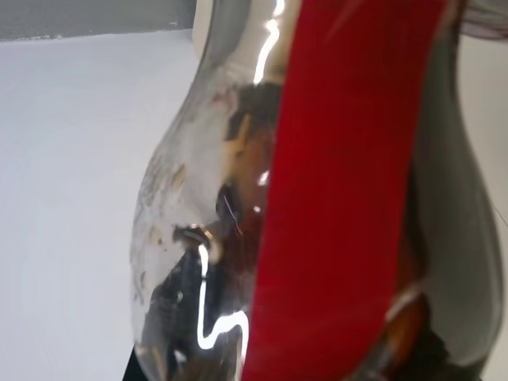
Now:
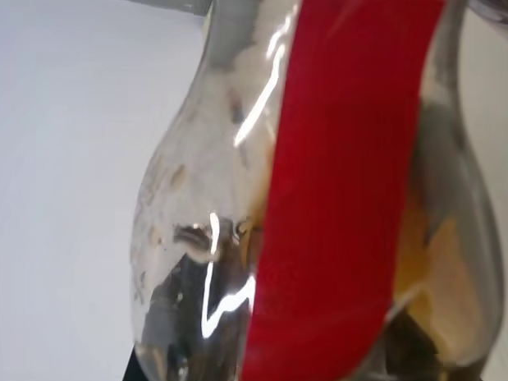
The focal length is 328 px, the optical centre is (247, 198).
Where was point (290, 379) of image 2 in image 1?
on the gripper
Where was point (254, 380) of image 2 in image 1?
on the gripper
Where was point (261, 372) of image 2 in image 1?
on the gripper
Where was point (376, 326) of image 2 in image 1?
on the gripper
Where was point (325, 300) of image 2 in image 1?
on the gripper
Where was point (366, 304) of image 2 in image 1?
on the gripper
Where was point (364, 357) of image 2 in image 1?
on the gripper
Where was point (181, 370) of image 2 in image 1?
moved
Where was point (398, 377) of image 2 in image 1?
on the gripper
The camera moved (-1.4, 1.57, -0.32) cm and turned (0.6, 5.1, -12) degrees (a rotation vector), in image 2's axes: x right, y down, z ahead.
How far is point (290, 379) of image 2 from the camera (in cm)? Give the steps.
In image 1: it moves with the camera, so can't triangulate
Depth ~ 5.1 cm
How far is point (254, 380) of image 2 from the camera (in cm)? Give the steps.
In image 1: it moves with the camera, so can't triangulate
Depth ~ 5.3 cm
